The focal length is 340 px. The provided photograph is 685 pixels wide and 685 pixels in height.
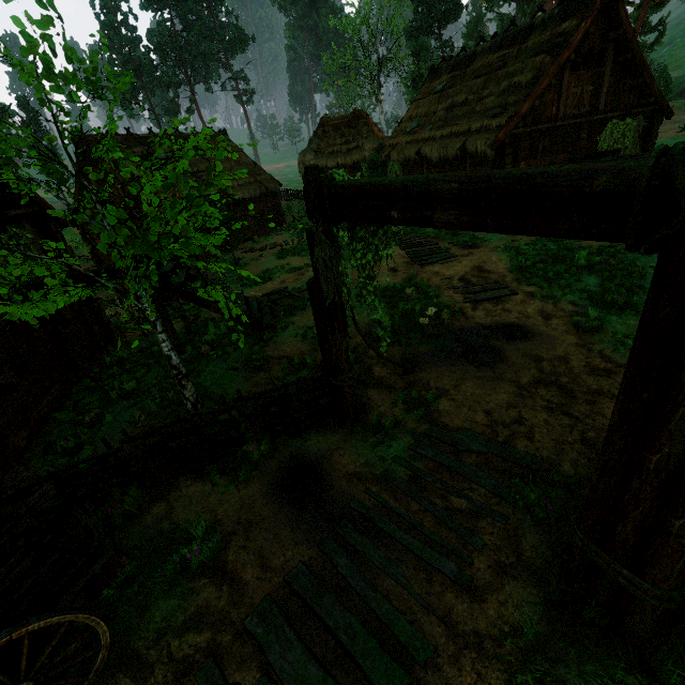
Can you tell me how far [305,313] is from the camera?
974 cm

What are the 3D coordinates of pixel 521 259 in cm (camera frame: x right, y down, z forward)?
(530, -245, 1012)

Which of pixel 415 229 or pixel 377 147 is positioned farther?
pixel 377 147

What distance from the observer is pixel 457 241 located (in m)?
14.2

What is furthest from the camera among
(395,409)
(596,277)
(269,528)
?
(596,277)

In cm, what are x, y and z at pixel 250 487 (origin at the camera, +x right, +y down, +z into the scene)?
(-125, 198, 468)

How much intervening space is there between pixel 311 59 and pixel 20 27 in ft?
297

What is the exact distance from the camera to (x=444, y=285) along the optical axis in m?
10.0

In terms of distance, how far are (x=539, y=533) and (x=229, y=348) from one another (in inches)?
257

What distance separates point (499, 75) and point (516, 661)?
19965mm

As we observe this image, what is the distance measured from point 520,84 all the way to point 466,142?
2.67 meters

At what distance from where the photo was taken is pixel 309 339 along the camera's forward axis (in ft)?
27.1

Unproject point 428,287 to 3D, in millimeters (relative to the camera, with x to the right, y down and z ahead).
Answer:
(2433, -1557, 9672)

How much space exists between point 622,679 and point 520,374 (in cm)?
413

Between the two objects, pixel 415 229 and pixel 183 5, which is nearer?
pixel 415 229

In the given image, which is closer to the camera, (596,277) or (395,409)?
(395,409)

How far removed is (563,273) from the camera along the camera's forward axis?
30.5 ft

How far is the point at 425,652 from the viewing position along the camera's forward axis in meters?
2.95

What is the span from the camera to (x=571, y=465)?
4.37 m

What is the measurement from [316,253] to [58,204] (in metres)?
82.2

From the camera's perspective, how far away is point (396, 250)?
14.5m

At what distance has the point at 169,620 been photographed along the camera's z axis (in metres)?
3.41

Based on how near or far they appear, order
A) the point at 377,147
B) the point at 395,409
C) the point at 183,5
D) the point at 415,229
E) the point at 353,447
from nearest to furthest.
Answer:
the point at 353,447, the point at 395,409, the point at 415,229, the point at 377,147, the point at 183,5
